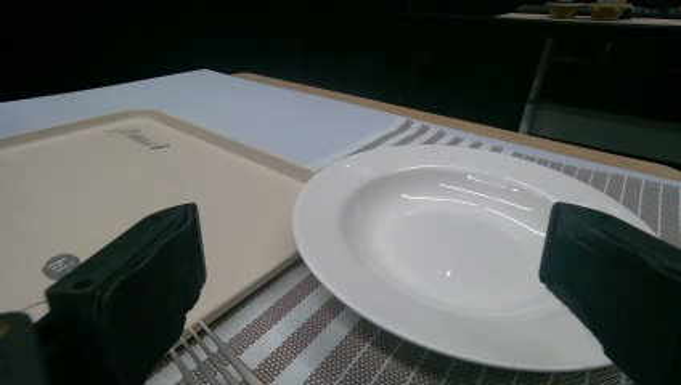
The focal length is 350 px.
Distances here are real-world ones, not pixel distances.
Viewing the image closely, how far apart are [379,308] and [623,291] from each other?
101 mm

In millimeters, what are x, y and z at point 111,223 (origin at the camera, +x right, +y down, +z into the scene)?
(-171, 24, 259)

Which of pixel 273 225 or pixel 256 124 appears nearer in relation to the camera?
pixel 273 225

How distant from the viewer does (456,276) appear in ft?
0.690

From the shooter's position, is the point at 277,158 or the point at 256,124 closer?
the point at 277,158

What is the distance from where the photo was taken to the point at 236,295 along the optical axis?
0.187 metres

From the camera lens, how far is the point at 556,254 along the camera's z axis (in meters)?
0.085

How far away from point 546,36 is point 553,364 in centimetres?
117.3

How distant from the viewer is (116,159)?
354mm

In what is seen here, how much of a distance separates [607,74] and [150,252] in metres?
1.725

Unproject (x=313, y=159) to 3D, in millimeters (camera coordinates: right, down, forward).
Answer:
(-27, -34, 365)

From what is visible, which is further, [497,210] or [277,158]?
[277,158]

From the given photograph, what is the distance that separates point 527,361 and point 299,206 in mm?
144

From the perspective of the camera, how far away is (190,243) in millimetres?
81

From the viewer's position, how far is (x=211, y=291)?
0.204m

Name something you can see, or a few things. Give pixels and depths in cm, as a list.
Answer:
- plate (450, 241): 23.9 cm

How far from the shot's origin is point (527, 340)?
145mm

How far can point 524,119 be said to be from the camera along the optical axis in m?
1.563
